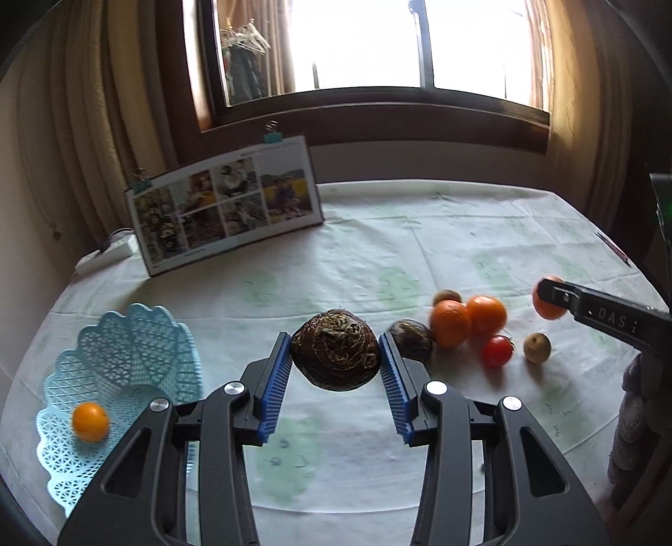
1. Which way, up or down in the image, would the dark round fruit located at 411,336 have to slide to end up at the white power strip?
up
2. Would the robot find the dark wrinkled fruit located at 334,349 too wide for its fingers, which open to 1 centimetre?
yes
3. With respect to the image's vertical axis, is the light-blue lattice basket located at 138,357 displaced down or up from the white power strip?
down
4. When the dark wrinkled fruit located at 334,349 is moved to the white power strip, does it go right or left in the photo?
left
5. Centring the light-blue lattice basket located at 138,357 horizontally in the frame: does it need to travel right or left?
right
6. In comparison to the light-blue lattice basket located at 138,357, how is the dark wrinkled fruit located at 334,349 placed relative to the camera: closer or farther?
closer
7. Which side is the light-blue lattice basket located at 138,357 on compared to the dark round fruit located at 411,336 in the image, right or left?
left
8. Against the white power strip, is the dark wrinkled fruit located at 334,349 down or up in the picture?
down
